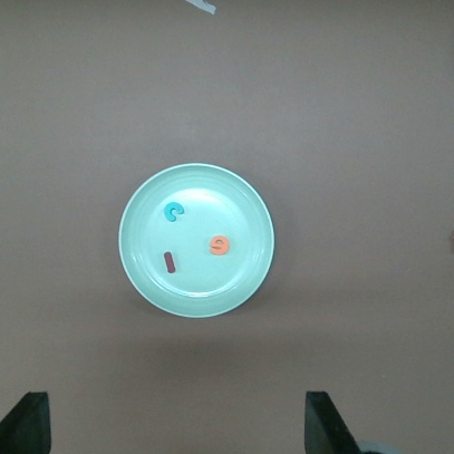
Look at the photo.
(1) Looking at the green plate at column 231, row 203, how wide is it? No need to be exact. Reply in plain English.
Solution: For the green plate at column 231, row 203, the width is 20 cm.
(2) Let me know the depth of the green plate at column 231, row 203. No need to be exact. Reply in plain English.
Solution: The green plate at column 231, row 203 has a depth from the camera of 56 cm.
